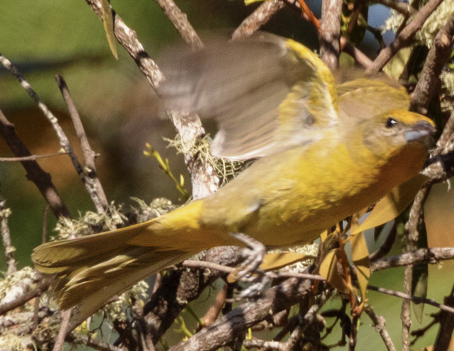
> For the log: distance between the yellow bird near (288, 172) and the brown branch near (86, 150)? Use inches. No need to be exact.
~4 in
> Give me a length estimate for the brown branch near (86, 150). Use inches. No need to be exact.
~3 in
